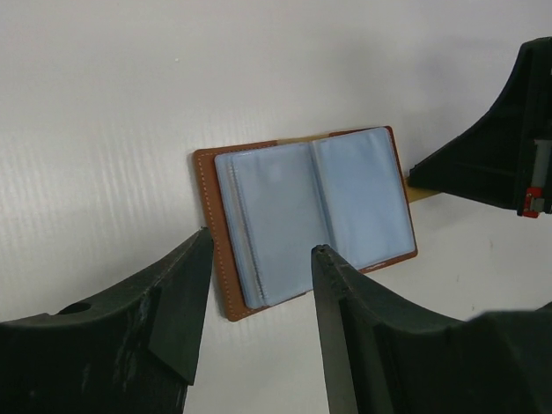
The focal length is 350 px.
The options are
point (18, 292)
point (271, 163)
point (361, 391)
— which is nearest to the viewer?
point (361, 391)

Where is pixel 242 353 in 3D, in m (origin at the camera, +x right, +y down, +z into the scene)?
(-0.020, 0.090, 0.210)

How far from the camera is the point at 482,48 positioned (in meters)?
0.356

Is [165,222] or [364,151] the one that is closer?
[165,222]

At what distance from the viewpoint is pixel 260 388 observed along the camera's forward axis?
0.213 m

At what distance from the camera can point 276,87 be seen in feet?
0.769

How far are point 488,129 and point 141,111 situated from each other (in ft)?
0.718

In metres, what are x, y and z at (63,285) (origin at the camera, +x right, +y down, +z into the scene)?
(-0.105, 0.039, 0.169)

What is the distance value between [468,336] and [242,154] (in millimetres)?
178

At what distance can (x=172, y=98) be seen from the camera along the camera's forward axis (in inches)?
7.92

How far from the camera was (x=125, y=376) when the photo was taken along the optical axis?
0.066 meters

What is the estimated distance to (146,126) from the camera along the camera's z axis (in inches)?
7.60

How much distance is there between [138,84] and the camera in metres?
0.193

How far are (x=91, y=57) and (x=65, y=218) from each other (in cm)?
8.6

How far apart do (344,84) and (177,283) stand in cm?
21.5

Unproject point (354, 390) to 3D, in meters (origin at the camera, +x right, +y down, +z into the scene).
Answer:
(0.017, 0.039, 0.073)

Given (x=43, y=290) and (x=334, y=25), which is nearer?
(x=43, y=290)

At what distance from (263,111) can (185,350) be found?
0.163 meters

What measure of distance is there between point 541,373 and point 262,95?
0.725 ft

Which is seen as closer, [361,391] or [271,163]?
[361,391]

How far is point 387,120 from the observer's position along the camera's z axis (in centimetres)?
28.2

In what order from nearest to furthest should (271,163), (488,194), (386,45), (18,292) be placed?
(18,292)
(271,163)
(488,194)
(386,45)

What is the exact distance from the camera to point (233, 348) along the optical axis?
0.207 metres
